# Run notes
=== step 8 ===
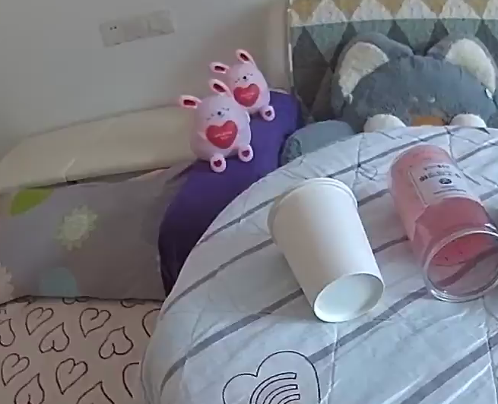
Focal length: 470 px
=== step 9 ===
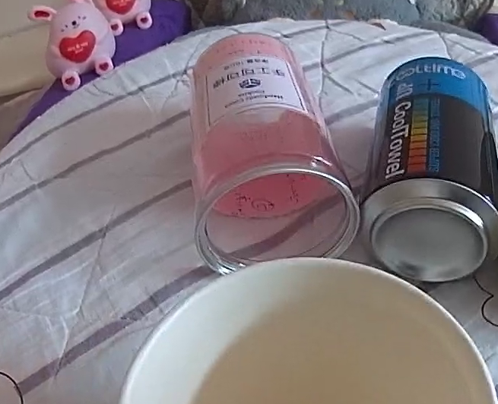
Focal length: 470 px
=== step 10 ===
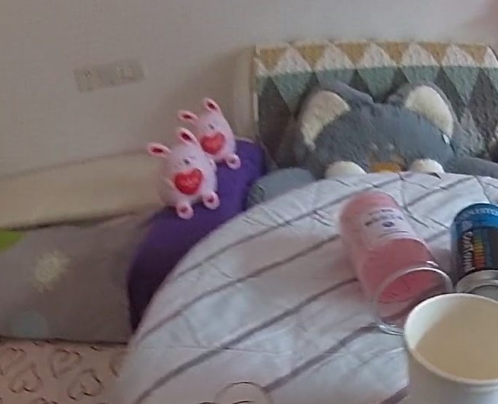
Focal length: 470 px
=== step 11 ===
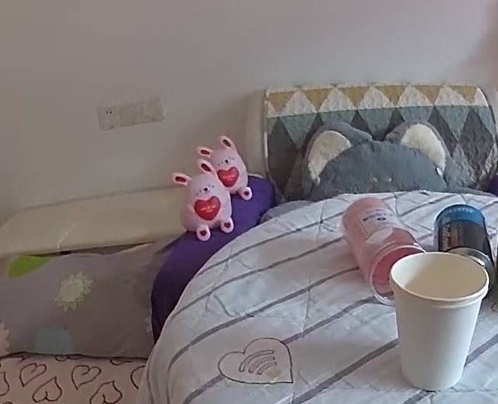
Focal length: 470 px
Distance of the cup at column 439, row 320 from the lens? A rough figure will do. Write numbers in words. Twenty-nine centimetres.
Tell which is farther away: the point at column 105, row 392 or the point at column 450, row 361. The point at column 105, row 392.
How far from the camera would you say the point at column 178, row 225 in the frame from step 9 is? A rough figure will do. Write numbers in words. Twenty-four centimetres.
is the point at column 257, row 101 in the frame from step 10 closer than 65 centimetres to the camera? No.
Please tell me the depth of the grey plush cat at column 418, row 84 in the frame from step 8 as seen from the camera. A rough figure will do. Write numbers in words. Ninety-six centimetres.
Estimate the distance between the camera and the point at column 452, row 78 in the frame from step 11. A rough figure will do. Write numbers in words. One hundred thirty-five centimetres.
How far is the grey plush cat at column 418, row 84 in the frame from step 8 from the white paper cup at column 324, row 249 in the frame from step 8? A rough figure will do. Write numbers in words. Seventy-seven centimetres.
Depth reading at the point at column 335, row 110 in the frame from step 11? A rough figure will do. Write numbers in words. One hundred thirty centimetres.
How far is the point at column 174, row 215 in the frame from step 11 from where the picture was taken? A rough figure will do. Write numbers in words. One hundred forty-four centimetres.
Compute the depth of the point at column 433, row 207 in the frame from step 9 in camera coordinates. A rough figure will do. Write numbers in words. Seventeen centimetres.
